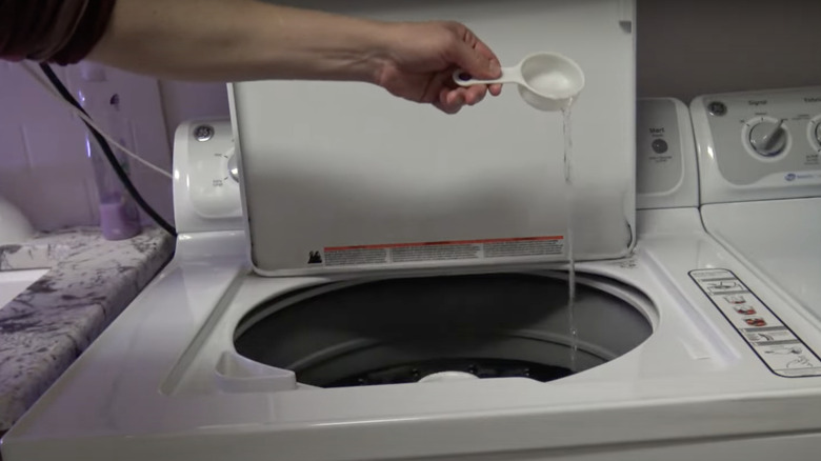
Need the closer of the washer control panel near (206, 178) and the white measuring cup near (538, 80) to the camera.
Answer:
The white measuring cup
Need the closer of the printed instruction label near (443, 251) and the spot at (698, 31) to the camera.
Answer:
The printed instruction label near (443, 251)
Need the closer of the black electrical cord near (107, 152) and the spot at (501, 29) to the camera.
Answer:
The spot at (501, 29)
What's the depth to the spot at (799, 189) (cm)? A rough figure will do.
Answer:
150 centimeters
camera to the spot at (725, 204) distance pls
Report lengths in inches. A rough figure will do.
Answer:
59 inches
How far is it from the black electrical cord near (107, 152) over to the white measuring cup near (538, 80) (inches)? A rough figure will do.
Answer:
26 inches
